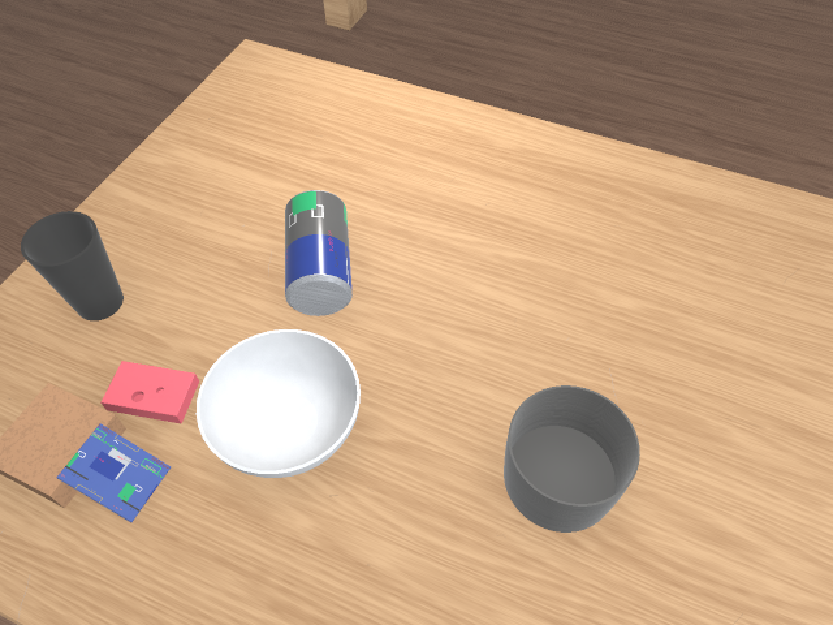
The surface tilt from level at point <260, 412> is 4 degrees.
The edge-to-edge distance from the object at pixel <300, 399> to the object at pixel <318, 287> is 46 millimeters.
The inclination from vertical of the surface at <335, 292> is 0 degrees.
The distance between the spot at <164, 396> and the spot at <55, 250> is 188 millimeters.
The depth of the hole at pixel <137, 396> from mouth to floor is 6 millimeters.
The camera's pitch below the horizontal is 55 degrees.
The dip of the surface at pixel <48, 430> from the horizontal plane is 0 degrees.
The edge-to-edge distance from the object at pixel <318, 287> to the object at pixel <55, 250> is 170 millimeters.
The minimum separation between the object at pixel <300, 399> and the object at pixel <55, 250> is 154 millimeters.
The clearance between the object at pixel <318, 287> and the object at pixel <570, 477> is 209 millimeters.
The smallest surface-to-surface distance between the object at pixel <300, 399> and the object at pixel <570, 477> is 128 millimeters.
